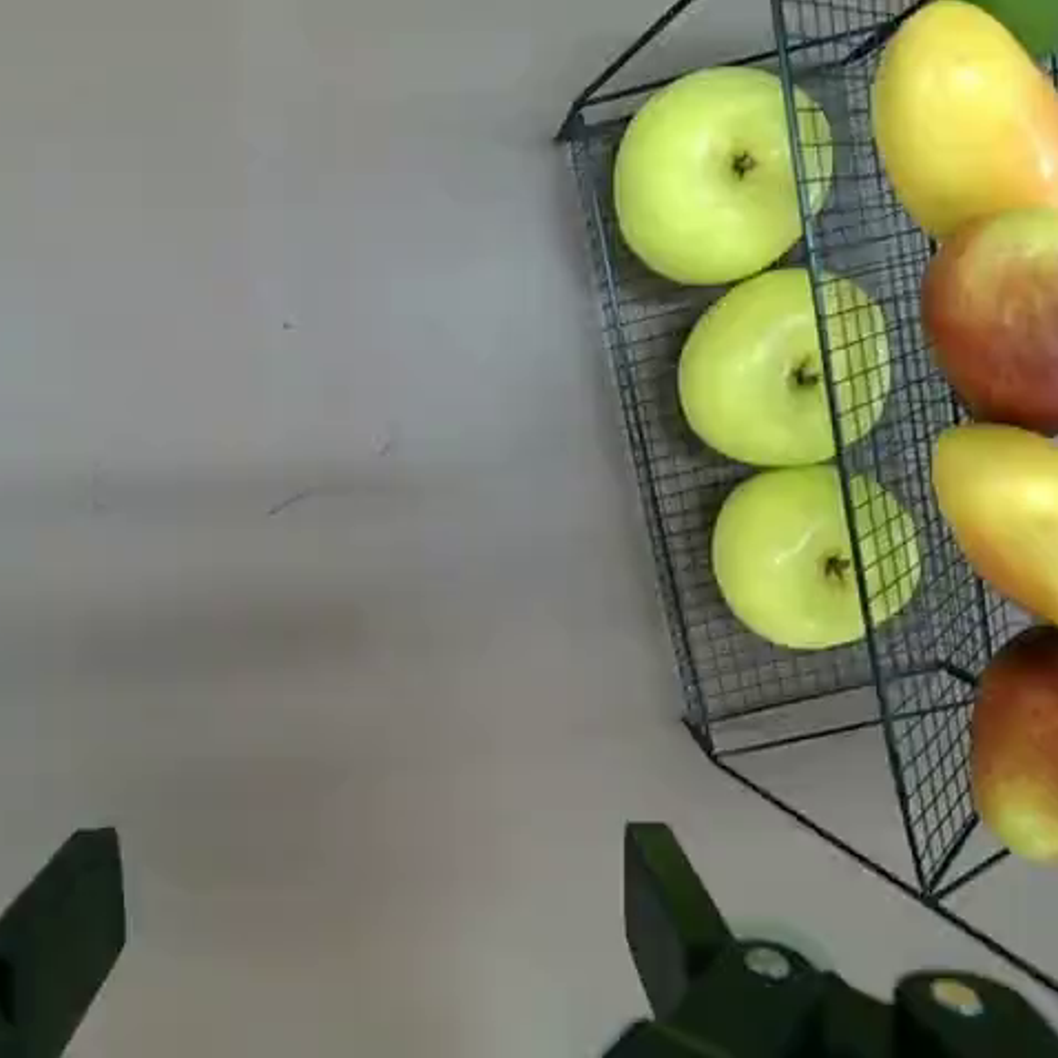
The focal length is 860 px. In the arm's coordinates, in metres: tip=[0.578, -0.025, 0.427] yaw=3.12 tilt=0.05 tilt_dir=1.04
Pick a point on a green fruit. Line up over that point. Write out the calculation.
Green fruit: at (1048, 34)
Going straight down, the gripper lands at: (432, 512)
Error right in the picture ≈ 0.232 m
Error up in the picture ≈ 0.205 m
Picture right, in the arm's axes = (cos(yaw), sin(yaw)) = (cos(3.12), sin(3.12)) = (-1.000, 0.022)
Picture up, in the arm's axes = (-sin(yaw), cos(yaw)) = (-0.022, -1.000)
Move = error right × picture right + error up × picture up = 0.232 × (-1.000, 0.022) + 0.205 × (-0.022, -1.000) = (-0.237, -0.200) m
Goal = tip + move = (0.578, -0.025) + (-0.237, -0.200) = (0.341, -0.225) m
Distance to move = √((-0.237)² + (-0.200)²) = 0.310 m
Lined up before moving (within 0.02 m)? 0.310 ≥ 0.02, so no
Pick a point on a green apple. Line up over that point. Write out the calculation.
Green apple: at (782, 547)
Going straight down, the gripper lands at: (432, 512)
Error right in the picture ≈ 0.194 m
Error up in the picture ≈ -0.008 m
Picture right, in the arm's axes = (cos(yaw), sin(yaw)) = (cos(3.12), sin(3.12)) = (-1.000, 0.022)
Picture up, in the arm's axes = (-sin(yaw), cos(yaw)) = (-0.022, -1.000)
Move = error right × picture right + error up × picture up = 0.194 × (-1.000, 0.022) + (-0.008) × (-0.022, -1.000) = (-0.194, 0.012) m
Goal = tip + move = (0.578, -0.025) + (-0.194, 0.012) = (0.384, -0.013) m
Distance to move = √((-0.194)² + 0.012²) = 0.194 m
Lined up before moving (within 0.02 m)? 0.194 ≥ 0.02, so no
